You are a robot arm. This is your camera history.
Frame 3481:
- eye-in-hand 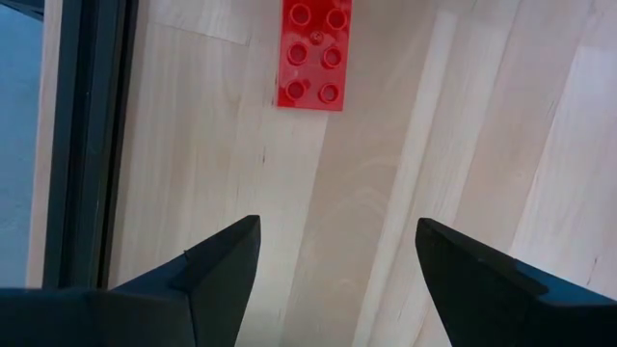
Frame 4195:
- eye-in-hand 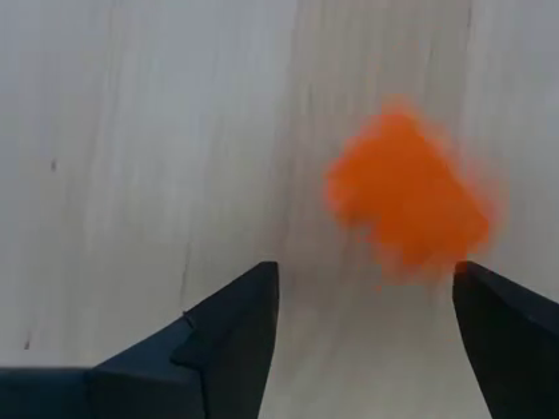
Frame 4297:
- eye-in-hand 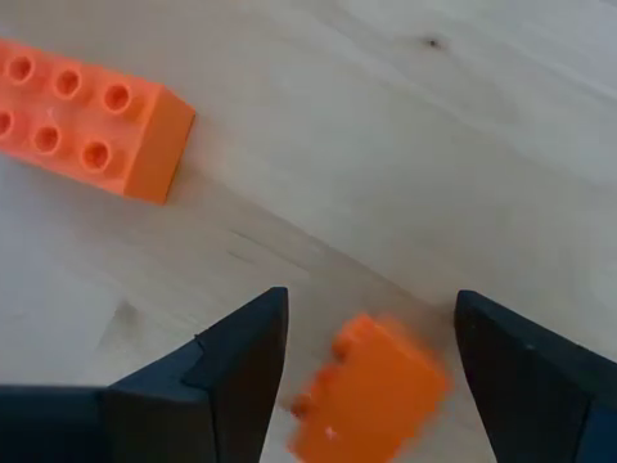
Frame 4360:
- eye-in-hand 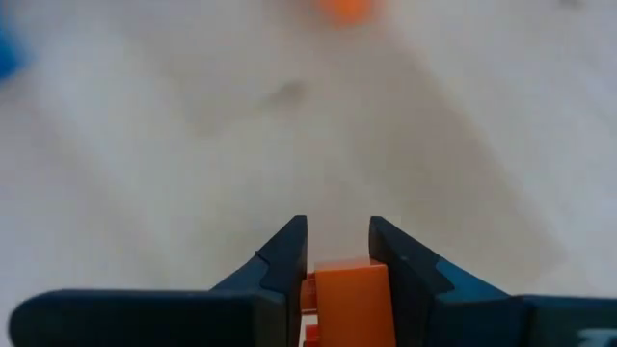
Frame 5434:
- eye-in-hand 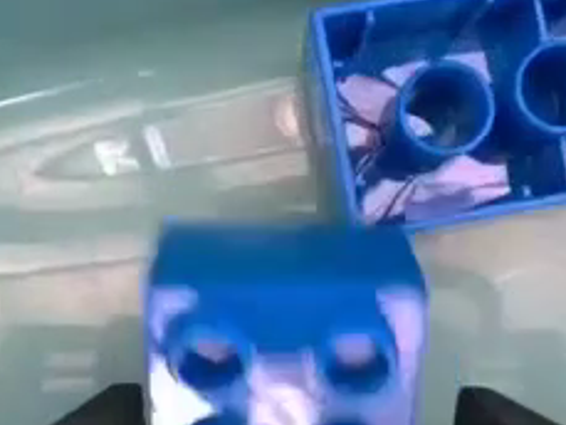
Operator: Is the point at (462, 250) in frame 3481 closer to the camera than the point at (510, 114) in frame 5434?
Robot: Yep
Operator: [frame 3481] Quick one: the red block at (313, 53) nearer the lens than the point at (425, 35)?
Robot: Yep
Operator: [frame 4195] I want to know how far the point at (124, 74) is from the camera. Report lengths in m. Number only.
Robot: 0.115
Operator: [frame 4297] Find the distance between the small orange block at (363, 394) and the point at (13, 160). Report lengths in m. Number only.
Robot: 0.148
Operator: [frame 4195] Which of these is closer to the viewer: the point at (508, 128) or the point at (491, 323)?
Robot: point at (491, 323)
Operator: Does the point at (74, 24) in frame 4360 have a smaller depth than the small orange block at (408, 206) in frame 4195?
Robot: Nope
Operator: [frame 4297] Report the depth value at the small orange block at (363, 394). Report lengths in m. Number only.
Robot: 0.099
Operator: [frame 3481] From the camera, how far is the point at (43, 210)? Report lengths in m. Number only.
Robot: 0.146
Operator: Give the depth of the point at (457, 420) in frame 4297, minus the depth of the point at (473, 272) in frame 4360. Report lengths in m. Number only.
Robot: -0.022
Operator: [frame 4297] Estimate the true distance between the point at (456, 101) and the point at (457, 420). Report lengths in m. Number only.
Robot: 0.088
